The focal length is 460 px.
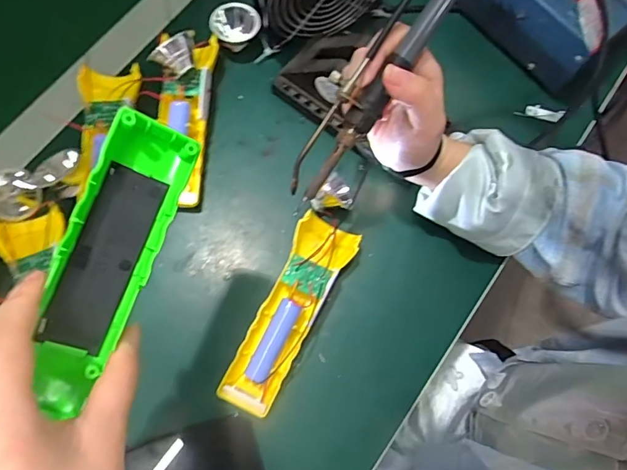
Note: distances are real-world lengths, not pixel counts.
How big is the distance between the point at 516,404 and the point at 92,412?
28.5 cm

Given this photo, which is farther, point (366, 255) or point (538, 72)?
point (538, 72)

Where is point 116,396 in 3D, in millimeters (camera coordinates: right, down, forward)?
(-88, 72, 204)

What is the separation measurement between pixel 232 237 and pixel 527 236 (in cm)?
24.3

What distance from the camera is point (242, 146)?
423 mm

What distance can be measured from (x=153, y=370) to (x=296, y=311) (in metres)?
0.128

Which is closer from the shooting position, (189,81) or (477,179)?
(477,179)

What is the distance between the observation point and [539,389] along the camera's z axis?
12.67 inches

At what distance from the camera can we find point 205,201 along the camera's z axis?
0.408m

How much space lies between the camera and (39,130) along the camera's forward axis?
0.455m

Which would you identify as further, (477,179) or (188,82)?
(188,82)

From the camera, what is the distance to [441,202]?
0.360 m

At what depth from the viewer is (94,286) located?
0.224m

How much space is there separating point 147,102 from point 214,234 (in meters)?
0.140

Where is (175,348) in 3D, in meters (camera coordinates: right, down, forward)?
(-0.116, 0.095, 0.381)

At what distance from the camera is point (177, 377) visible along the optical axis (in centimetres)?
37.5

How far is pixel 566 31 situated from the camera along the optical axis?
0.394 metres

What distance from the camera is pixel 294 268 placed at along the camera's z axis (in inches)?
14.43

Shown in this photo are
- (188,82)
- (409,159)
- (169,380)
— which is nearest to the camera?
(409,159)

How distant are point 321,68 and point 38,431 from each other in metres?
0.322

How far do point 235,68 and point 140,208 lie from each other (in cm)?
25.9

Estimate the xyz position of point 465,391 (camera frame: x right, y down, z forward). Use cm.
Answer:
(16.2, 16.7, 48.6)

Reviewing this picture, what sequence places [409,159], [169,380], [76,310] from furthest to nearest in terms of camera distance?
[169,380]
[409,159]
[76,310]
